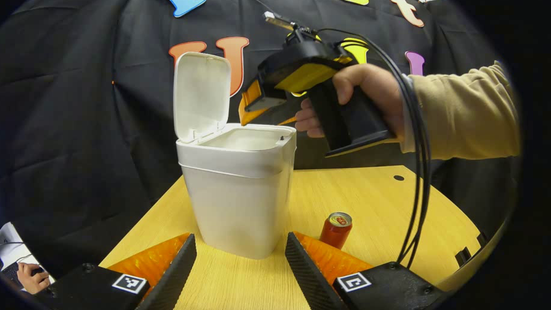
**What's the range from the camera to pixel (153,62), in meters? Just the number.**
0.565

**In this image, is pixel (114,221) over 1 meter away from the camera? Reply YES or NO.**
NO

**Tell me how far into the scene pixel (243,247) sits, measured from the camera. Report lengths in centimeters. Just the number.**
35.3

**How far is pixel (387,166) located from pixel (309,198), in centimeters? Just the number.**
50.6

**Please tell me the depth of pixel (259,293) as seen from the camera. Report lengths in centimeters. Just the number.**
26.9

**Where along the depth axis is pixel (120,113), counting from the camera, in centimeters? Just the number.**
59.2

